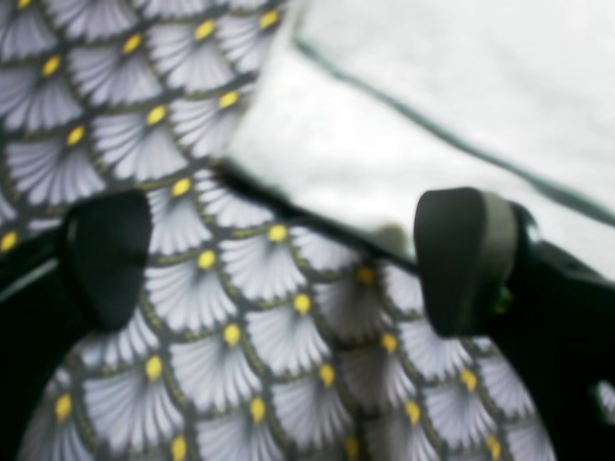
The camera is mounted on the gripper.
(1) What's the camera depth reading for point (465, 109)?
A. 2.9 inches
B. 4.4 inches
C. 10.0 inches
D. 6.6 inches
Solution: D. 6.6 inches
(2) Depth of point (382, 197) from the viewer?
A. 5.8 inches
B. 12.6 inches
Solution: A. 5.8 inches
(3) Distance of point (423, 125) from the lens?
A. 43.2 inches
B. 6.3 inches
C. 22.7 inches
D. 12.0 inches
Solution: B. 6.3 inches
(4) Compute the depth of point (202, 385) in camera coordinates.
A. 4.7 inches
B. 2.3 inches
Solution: A. 4.7 inches
